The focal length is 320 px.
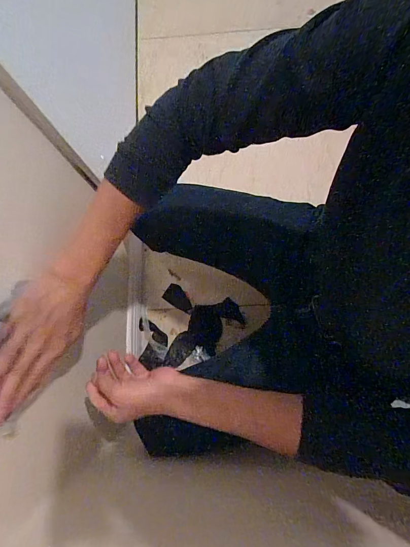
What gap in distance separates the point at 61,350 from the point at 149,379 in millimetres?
118

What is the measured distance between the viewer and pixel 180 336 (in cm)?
88.6

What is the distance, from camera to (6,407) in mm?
341

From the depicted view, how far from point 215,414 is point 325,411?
0.179 meters

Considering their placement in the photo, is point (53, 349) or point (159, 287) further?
point (159, 287)

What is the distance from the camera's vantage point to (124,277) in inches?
35.15

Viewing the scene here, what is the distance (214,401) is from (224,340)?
465 millimetres

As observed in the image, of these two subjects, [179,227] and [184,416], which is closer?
[184,416]

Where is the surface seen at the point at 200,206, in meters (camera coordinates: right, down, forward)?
(-0.010, -0.141, 0.672)

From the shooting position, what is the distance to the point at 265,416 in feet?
1.330

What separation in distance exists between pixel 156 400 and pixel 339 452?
24.8 cm

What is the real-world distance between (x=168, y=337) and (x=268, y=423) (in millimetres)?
517

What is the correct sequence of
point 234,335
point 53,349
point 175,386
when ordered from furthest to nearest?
point 234,335 > point 175,386 > point 53,349

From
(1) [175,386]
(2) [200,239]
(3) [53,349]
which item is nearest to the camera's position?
(3) [53,349]

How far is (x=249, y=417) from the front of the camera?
0.405 meters

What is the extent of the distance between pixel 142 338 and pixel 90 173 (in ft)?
1.537

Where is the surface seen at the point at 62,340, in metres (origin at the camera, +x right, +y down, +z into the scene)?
(-0.175, 0.083, 0.394)

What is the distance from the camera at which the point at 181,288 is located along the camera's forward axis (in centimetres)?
91.4

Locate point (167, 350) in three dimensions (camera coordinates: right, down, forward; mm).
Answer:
(-103, 209, 874)

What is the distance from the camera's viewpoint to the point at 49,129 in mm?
450

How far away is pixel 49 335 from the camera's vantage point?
0.381m

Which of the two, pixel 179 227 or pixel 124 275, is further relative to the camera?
pixel 124 275

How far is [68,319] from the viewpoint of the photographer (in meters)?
0.403
